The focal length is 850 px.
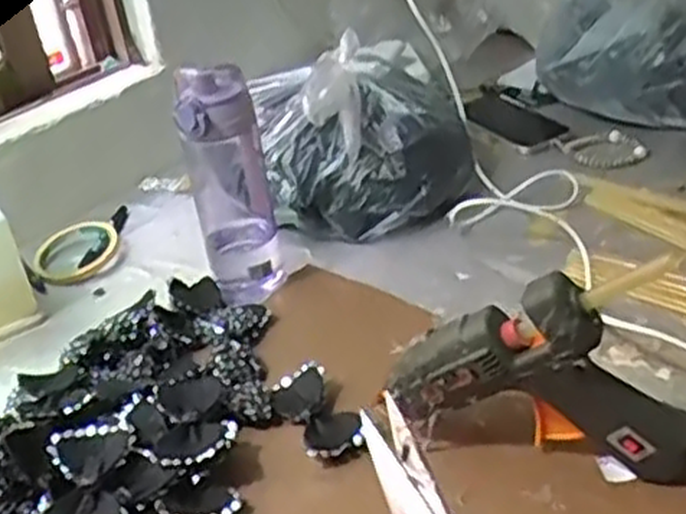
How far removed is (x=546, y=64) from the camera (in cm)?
105.2

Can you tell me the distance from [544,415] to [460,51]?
2.615 ft

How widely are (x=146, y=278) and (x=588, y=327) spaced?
48.7cm

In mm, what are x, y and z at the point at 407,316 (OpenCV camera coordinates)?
(56, 52, 743)

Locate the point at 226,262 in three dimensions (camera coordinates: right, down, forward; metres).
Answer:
(-0.109, 0.005, 0.794)

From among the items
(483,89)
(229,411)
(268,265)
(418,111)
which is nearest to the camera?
(229,411)

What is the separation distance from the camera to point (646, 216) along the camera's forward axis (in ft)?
2.738

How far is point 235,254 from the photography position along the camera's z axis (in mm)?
796

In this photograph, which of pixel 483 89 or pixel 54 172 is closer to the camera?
pixel 54 172

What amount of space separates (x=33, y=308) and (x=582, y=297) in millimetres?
524

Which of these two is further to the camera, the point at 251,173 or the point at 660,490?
the point at 251,173

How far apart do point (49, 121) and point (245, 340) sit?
16.07 inches

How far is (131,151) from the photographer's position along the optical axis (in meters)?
1.051

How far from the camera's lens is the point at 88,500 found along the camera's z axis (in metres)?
0.554

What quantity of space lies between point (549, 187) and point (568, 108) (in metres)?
0.243

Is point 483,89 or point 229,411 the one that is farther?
point 483,89

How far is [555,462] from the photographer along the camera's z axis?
22.87 inches

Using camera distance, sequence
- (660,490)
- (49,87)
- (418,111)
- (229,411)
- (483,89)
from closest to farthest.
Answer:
(660,490)
(229,411)
(418,111)
(49,87)
(483,89)

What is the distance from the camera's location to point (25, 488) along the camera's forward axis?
1.896ft

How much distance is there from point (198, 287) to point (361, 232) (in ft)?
0.597

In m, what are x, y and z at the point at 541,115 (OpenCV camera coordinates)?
(0.251, -0.179, 1.079)

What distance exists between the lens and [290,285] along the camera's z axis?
0.809 m

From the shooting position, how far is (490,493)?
56.5 cm
